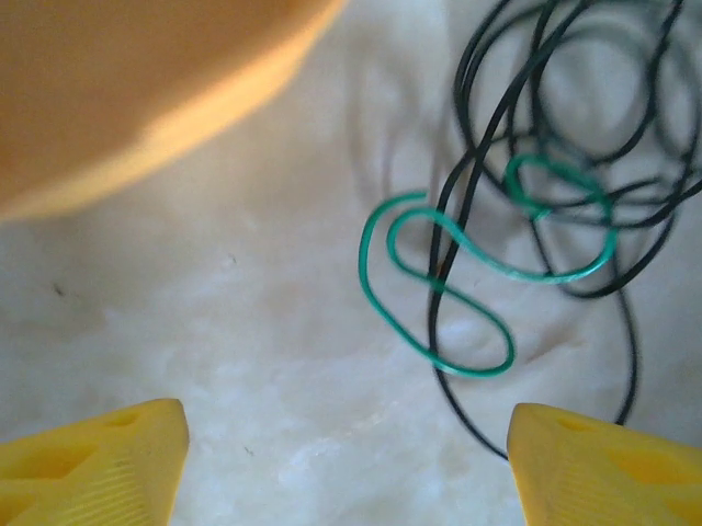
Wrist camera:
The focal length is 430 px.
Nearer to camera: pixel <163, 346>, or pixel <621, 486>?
pixel <621, 486>
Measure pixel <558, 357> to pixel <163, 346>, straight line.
151 millimeters
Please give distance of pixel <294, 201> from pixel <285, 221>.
8 millimeters
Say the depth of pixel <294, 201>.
155 millimeters
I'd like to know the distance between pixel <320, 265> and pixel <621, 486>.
113 millimeters
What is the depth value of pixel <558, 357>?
171 millimeters
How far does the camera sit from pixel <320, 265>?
157 millimeters
